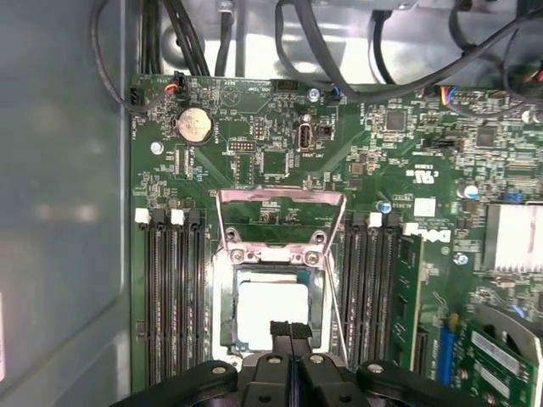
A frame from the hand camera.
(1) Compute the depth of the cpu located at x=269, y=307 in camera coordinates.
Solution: 0.209 m
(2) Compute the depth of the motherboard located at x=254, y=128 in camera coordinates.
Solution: 0.208 m
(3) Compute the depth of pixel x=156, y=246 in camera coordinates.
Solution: 0.211 m
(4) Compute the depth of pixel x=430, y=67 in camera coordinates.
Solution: 0.220 m
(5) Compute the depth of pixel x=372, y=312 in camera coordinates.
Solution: 0.217 m
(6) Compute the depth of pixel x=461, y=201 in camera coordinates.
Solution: 0.215 m
